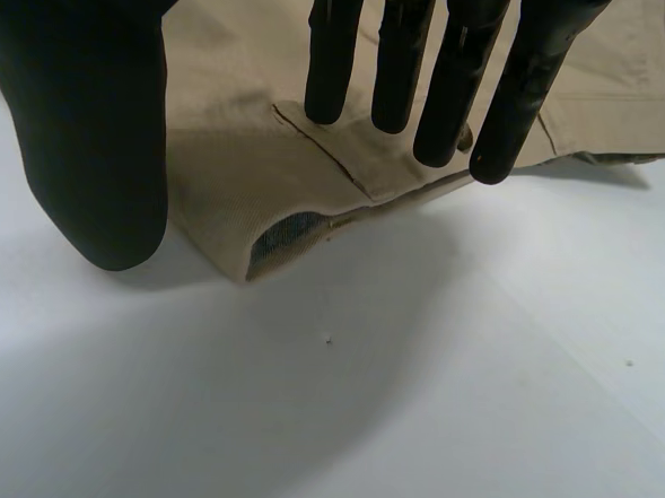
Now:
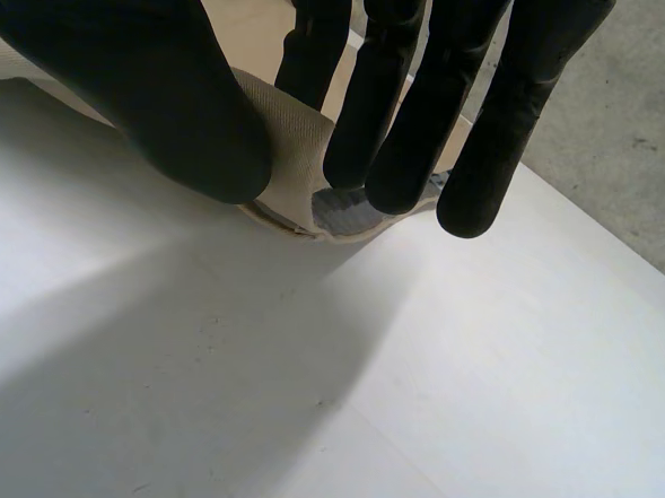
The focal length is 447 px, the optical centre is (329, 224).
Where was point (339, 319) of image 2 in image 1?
out of view
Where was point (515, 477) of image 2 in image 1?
out of view
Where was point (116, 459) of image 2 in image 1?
out of view
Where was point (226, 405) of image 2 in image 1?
out of view
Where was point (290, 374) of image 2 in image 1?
out of view
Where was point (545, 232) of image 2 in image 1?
out of view
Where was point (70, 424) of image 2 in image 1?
out of view
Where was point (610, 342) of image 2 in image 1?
out of view
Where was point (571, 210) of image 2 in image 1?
out of view
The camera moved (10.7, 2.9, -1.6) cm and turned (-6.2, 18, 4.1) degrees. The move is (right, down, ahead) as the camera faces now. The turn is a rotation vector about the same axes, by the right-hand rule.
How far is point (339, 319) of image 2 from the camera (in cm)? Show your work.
Same point in image 1: out of view, so can't triangulate
Depth by eye ≈ 19.4 cm
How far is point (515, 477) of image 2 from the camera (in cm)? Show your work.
Same point in image 1: out of view, so can't triangulate
Depth by eye ≈ 18.0 cm
